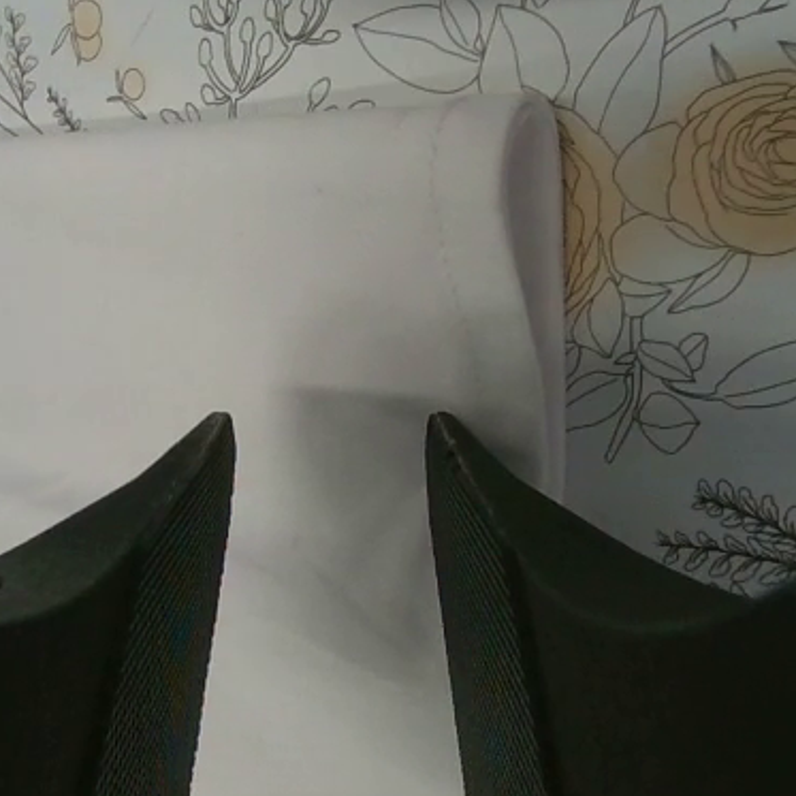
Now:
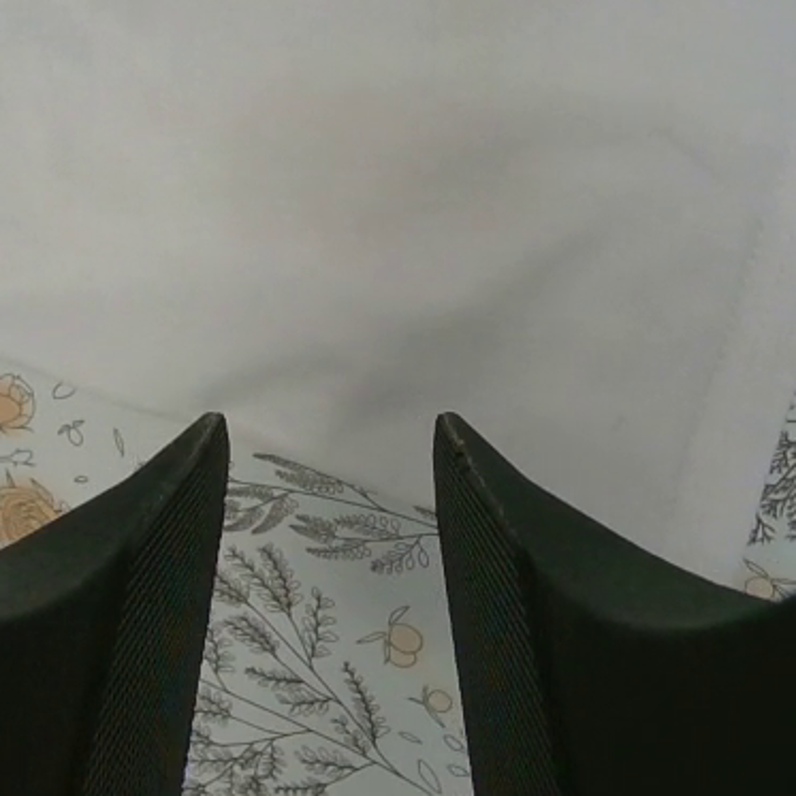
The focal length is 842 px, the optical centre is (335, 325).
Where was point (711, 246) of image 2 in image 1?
out of view
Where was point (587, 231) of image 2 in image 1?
out of view
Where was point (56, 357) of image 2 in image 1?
out of view
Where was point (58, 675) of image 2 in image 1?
on the gripper
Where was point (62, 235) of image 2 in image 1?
out of view
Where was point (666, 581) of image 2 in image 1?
on the gripper
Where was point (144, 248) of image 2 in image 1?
out of view
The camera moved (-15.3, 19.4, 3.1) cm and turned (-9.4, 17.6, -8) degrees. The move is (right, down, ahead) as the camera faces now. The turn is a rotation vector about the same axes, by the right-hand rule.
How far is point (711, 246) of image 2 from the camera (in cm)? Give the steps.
Same point in image 1: out of view, so can't triangulate
Estimated depth ~ 18.2 cm
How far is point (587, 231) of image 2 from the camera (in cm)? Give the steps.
Same point in image 1: out of view, so can't triangulate
Estimated depth ~ 18.9 cm
